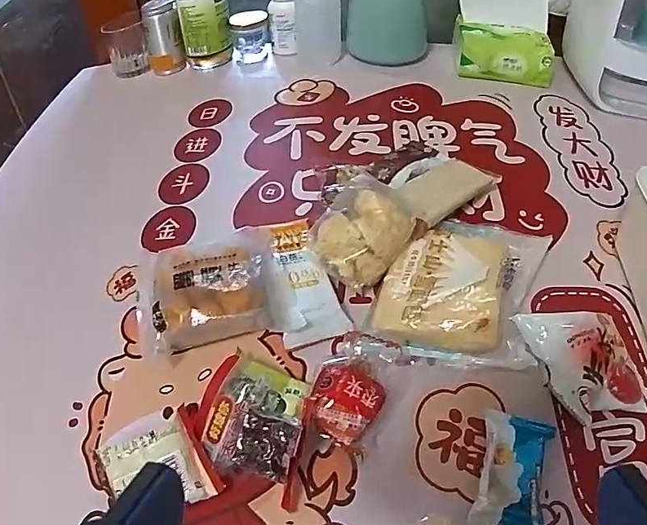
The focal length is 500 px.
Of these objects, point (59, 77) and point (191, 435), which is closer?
point (191, 435)

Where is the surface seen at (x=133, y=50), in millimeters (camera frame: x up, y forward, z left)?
(322, 670, 289)

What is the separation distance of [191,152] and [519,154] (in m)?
0.364

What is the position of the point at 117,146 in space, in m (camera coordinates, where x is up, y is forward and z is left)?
(0.147, 0.573, 0.254)

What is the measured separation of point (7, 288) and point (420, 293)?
15.86 inches

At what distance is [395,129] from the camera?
553 mm

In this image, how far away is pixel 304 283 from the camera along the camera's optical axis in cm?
39.3

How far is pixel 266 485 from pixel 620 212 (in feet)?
1.415

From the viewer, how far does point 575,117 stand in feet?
1.879

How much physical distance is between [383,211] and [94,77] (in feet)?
1.947

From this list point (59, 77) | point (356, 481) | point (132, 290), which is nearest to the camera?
point (356, 481)

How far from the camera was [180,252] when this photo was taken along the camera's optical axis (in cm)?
39.3

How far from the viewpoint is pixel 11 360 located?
384 mm

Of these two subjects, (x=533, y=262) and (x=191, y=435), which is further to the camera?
(x=533, y=262)

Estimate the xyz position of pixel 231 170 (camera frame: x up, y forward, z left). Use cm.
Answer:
(9.7, 51.9, 9.8)

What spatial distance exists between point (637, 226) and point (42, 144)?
2.330ft

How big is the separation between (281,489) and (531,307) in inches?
9.59

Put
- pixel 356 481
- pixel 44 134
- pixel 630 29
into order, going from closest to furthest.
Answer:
pixel 356 481
pixel 630 29
pixel 44 134

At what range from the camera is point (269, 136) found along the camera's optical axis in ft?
1.824

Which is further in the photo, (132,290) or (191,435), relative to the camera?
(132,290)

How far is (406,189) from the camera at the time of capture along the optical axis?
0.447 meters

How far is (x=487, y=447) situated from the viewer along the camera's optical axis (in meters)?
0.313

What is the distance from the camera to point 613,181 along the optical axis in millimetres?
489
